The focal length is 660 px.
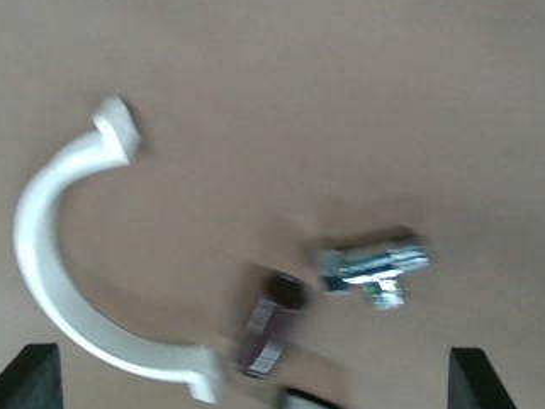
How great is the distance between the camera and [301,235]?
1.272ft

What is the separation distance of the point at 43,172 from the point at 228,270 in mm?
123

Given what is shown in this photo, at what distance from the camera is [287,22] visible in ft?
1.071

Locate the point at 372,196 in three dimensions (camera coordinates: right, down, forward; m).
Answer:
(0.056, -0.005, 0.367)

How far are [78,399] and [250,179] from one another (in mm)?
229

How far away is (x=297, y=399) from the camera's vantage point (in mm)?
441

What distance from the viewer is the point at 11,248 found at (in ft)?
1.419

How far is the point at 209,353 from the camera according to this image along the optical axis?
0.442 m

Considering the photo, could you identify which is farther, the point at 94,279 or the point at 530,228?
the point at 94,279

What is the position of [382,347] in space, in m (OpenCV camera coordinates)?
(0.069, 0.087, 0.417)

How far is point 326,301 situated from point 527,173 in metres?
0.141

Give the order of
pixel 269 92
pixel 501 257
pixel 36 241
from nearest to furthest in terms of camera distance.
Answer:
pixel 269 92, pixel 501 257, pixel 36 241

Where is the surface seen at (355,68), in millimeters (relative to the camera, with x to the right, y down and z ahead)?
(43, -70, 332)

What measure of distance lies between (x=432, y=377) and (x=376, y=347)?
0.041 metres

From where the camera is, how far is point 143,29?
13.47 inches

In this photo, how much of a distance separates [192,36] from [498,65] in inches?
6.17

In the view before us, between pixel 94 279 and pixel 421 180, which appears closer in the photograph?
pixel 421 180

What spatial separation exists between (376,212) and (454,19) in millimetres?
116

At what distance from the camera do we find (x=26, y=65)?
14.36 inches

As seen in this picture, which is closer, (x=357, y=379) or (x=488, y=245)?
(x=488, y=245)

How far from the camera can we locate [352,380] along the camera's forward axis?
43.6cm

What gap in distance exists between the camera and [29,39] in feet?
1.170

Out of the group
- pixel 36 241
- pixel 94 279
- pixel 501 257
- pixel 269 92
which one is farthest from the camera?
pixel 94 279
